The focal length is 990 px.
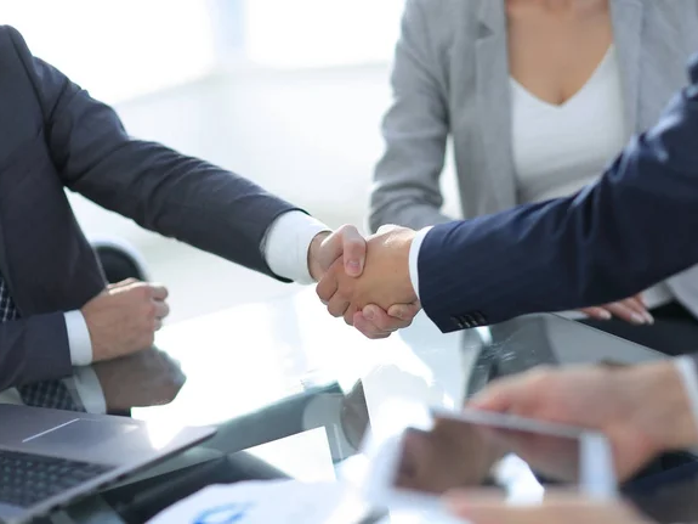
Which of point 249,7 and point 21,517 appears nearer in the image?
point 21,517

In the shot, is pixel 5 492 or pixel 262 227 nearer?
pixel 5 492

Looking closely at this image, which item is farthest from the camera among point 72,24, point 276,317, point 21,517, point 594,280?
point 72,24

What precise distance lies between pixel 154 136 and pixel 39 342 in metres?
2.35

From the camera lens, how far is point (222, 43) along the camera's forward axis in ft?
12.5

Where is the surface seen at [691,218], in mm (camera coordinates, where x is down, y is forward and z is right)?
(-51, 1158, 402)

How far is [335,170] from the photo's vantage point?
377 cm

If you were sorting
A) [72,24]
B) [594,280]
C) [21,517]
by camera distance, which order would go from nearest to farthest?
[21,517]
[594,280]
[72,24]

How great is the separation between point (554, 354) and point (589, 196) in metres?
0.21

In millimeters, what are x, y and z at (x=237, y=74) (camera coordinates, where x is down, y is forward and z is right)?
(-724, 3826, -433)

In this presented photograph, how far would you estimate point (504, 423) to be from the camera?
2.75ft

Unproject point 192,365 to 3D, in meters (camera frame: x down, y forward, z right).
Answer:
(0.15, 1.45, -0.23)

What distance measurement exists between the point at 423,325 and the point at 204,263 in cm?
222

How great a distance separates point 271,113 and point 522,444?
10.2 ft

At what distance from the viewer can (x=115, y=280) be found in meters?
1.83

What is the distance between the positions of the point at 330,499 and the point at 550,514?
1.08 feet

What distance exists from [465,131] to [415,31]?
0.68ft

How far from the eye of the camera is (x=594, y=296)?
1.24 metres

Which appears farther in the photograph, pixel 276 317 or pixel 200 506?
pixel 276 317

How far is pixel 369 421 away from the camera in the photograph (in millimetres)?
1169

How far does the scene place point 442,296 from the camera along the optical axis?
133 centimetres

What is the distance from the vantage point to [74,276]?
166 centimetres

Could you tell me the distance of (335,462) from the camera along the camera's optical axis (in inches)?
42.3
